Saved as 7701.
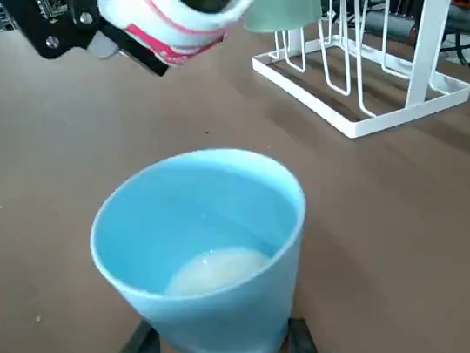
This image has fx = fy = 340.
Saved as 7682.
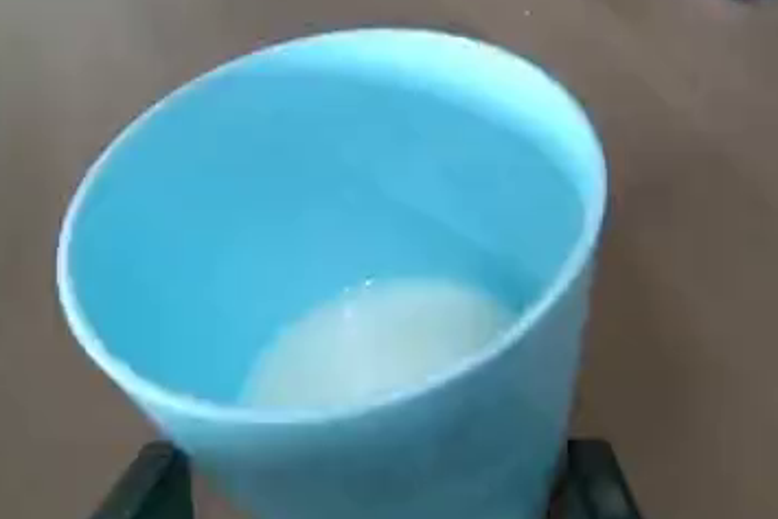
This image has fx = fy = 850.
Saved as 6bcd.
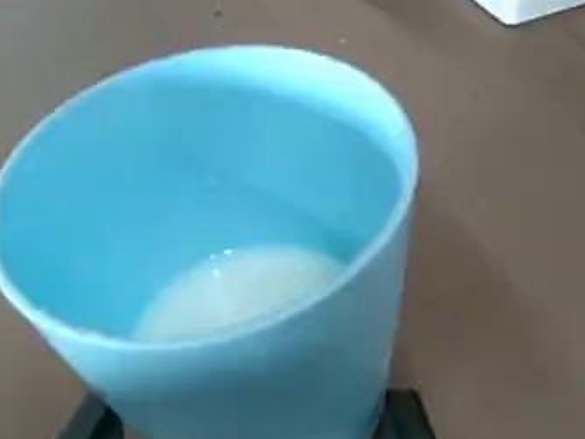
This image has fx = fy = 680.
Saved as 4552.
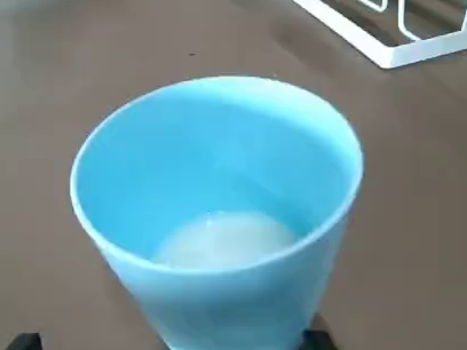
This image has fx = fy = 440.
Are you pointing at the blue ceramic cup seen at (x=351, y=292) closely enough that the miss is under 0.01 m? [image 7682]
No.
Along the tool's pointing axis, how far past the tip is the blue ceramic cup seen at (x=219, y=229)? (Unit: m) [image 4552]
0.023
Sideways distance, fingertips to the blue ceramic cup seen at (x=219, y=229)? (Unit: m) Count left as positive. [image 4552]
-0.015
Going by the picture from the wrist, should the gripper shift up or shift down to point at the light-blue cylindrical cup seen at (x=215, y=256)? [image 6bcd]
up
